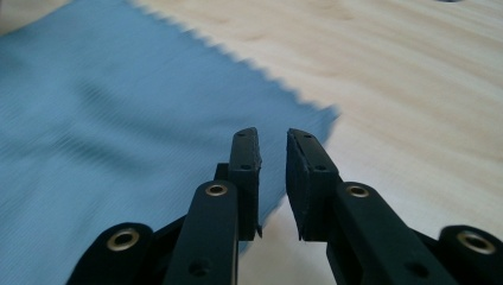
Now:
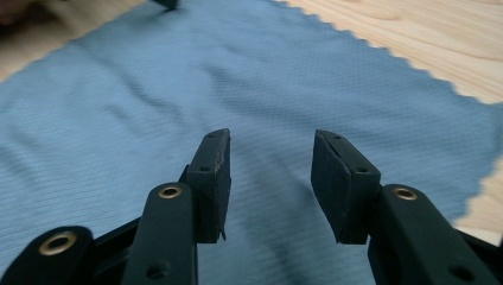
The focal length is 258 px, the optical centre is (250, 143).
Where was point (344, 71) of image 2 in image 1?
[205, 88]
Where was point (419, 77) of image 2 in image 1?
[269, 90]
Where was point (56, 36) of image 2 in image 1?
out of view
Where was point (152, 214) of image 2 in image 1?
on the gripper
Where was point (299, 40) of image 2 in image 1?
[171, 59]
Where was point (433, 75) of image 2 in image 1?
[282, 87]
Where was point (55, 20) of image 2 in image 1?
out of view
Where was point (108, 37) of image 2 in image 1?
out of view
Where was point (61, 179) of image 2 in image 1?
out of view
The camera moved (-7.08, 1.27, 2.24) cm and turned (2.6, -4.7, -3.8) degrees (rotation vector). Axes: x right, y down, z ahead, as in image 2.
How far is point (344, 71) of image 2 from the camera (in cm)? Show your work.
Same point in image 1: (205, 88)
Lens distortion: small
Corrected for the turn = (205, 88) rotated by (-2.6, 4.7, 3.8) degrees = (230, 99)
Disparity in x = 230 − 344 = -114 px
Pixels from centre = 230 − 250 = -20 px
Depth = (focal length × move right − pixels from centre × move ahead) ÷ disparity = (258 × (-7.08) − (-20) × 2.24) ÷ (-114) = (-1826.64 − (-44.8)) ÷ (-114) = -1781.84 ÷ (-114) = 15.6 cm
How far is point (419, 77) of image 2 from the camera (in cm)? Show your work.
Same point in image 1: (269, 90)
Lens distortion: small
Corrected for the turn = (269, 90) rotated by (-2.6, 4.7, 3.8) degrees = (293, 104)
Disparity in x = 293 − 419 = -126 px
Pixels from centre = 293 − 250 = 43 px
Depth = (focal length × move right − pixels from centre × move ahead) ÷ disparity = (258 × (-7.08) − 43 × 2.24) ÷ (-126) = (-1826.64 − 96.32) ÷ (-126) = -1922.96 ÷ (-126) = 15.3 cm
